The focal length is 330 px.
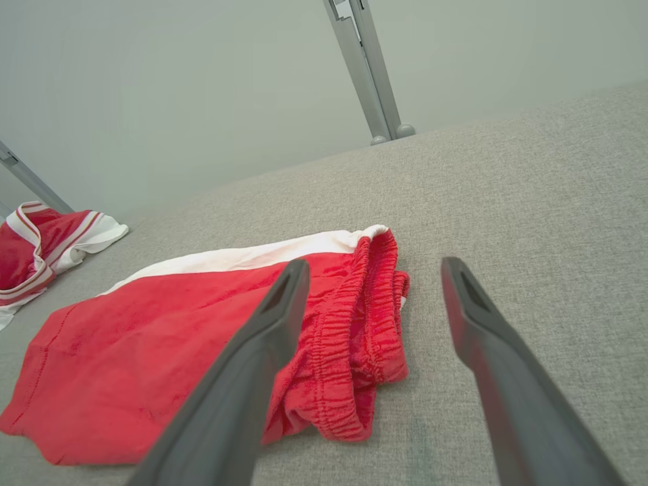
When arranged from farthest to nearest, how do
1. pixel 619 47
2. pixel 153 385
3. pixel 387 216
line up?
1. pixel 619 47
2. pixel 387 216
3. pixel 153 385

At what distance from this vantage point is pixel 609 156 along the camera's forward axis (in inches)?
8.68

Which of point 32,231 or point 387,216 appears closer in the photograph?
point 387,216

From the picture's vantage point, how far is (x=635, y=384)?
0.405 feet

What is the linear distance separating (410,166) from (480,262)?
150 millimetres

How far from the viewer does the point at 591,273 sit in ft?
0.54

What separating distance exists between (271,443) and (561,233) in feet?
0.69

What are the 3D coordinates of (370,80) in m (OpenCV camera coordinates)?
(0.091, -0.314, 0.630)

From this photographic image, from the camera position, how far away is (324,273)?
8.40 inches

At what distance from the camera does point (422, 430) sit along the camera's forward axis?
14.9cm

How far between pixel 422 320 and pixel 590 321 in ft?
0.28

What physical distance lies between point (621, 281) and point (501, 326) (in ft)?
0.47

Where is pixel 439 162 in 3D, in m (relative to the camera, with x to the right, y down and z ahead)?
(0.111, -0.077, 0.304)

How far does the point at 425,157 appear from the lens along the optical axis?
322 mm

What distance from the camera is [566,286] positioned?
16.5cm

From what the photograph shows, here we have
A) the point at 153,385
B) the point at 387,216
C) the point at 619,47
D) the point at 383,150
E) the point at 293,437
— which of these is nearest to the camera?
the point at 293,437

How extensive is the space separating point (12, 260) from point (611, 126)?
670 mm

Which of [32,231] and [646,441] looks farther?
[32,231]

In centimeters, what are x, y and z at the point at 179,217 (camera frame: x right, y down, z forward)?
(-18.5, -3.3, 45.1)

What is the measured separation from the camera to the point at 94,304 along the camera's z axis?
0.978ft

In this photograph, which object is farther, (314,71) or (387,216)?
(314,71)

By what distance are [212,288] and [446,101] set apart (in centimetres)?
58.8

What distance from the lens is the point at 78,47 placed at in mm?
697
